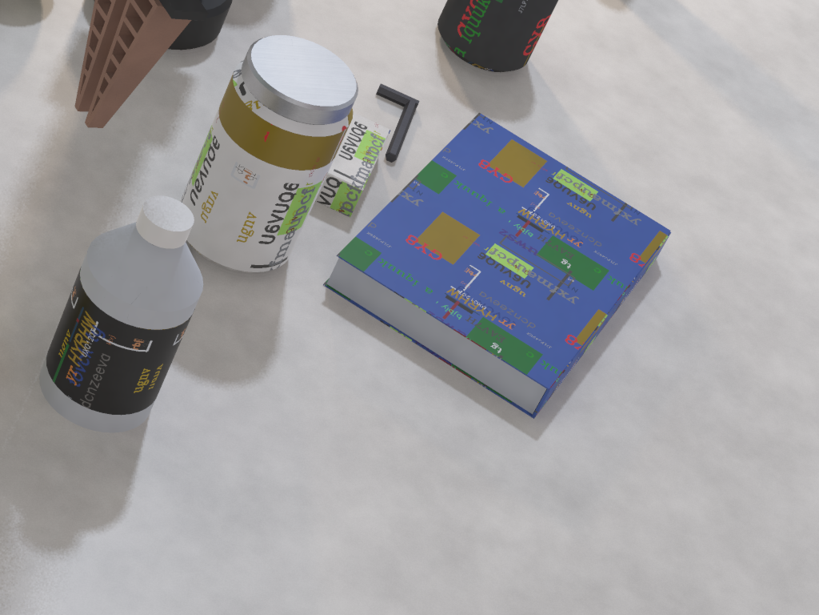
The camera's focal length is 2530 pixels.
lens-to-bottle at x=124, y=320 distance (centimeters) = 142
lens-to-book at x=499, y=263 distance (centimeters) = 170
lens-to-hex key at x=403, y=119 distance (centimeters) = 182
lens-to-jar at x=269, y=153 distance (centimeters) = 157
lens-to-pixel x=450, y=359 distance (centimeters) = 164
